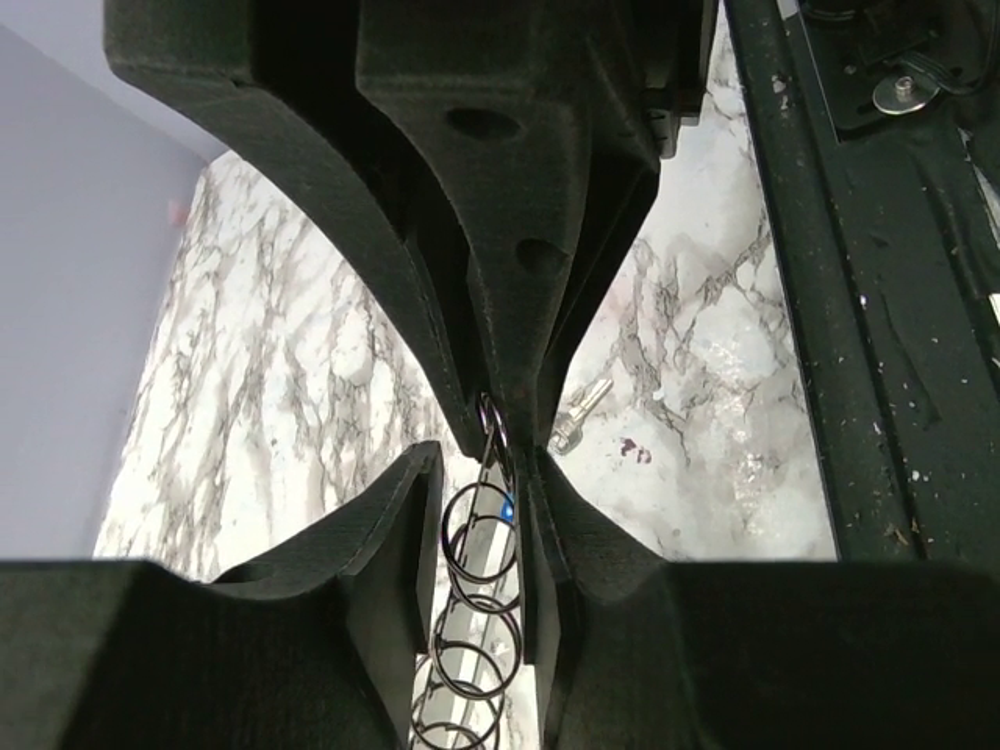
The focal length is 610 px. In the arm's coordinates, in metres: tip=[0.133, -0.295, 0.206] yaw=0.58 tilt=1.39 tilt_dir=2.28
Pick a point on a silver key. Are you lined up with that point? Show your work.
Silver key: pixel (580, 413)
Going straight down, the gripper lands at: (479, 461)
Offset right in the picture: about -0.067 m, after correcting for the viewing angle (in raw pixels, the point is right of the landing spot)
Offset up in the picture: about 0.100 m
Picture right, in the arm's axes = (cos(yaw), sin(yaw)) = (cos(0.58), sin(0.58)) = (0.836, 0.548)
Picture up, in the arm's axes = (-sin(yaw), cos(yaw)) = (-0.548, 0.836)
Move = offset right * picture right + offset up * picture up = -0.067 * (0.836, 0.548) + 0.100 * (-0.548, 0.836) = (-0.111, 0.047) m
Goal = tip + move = (0.133, -0.295) + (-0.111, 0.047) = (0.022, -0.248) m
Distance to move = sqrt((-0.111)^2 + 0.047^2) = 0.121 m
Lined up (within 0.02 m)? 0.121 >= 0.02, so no
